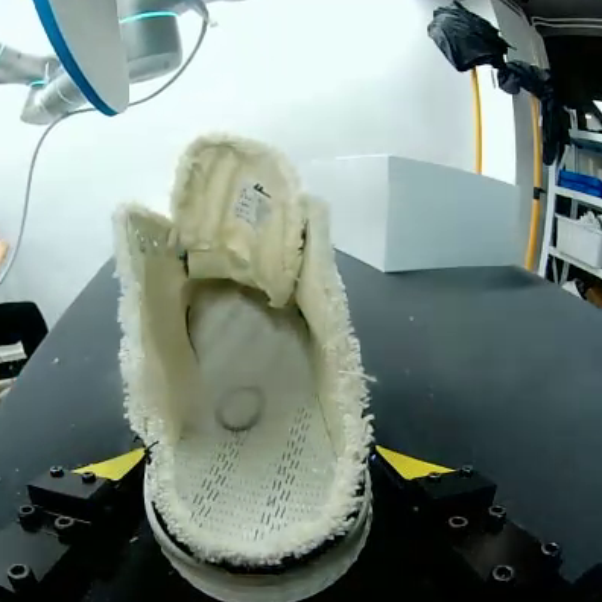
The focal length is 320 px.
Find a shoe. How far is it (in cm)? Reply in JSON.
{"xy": [243, 374], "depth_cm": 14.4}
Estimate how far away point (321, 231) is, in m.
0.115
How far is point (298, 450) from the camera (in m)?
0.114
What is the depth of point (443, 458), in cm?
12.2
